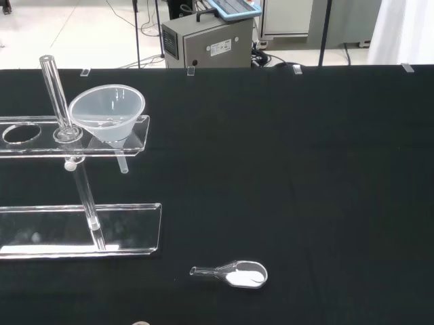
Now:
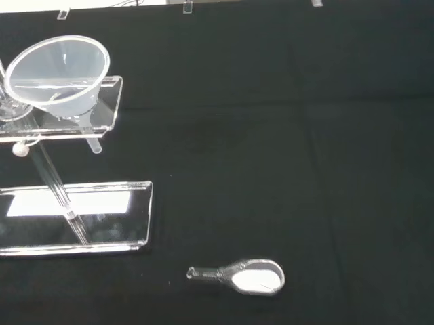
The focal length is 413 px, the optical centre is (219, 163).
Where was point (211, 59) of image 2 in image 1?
[209, 111]
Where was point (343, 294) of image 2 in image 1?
[313, 290]
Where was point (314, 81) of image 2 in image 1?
[294, 131]
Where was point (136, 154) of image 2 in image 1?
[148, 182]
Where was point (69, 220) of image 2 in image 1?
[93, 231]
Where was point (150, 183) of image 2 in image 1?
[160, 204]
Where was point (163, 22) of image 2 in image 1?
[169, 81]
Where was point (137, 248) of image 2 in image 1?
[149, 253]
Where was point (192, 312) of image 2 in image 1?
[193, 301]
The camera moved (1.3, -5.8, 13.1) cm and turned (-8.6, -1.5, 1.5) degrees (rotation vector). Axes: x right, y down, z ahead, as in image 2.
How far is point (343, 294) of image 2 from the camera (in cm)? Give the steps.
Same point in image 1: (313, 290)
Lens distortion: small
Corrected for the turn = (313, 290) rotated by (8.6, 1.5, -1.5) degrees = (324, 223)
Disparity in y = 223 - 294 = -71 px
Pixels from centre = 223 - 163 = 60 px
Depth = (focal length * move down - pixels from centre * move ahead) / disparity = (413 * (-5.8) - 60 * 13.1) / (-71) = (-2395.4 - 786) / (-71) = -3181.4 / (-71) = 44.8 cm
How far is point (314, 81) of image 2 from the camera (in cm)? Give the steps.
Same point in image 1: (294, 131)
Lens distortion: small
Corrected for the turn = (294, 131) rotated by (8.6, 1.5, -1.5) degrees = (305, 65)
Disparity in y = 65 - 81 = -16 px
Pixels from centre = 65 - 163 = -98 px
Depth = (focal length * move down - pixels from centre * move ahead) / disparity = (413 * (-5.8) - (-98) * 13.1) / (-16) = (-2395.4 - (-1283.8)) / (-16) = -1111.6 / (-16) = 69.5 cm
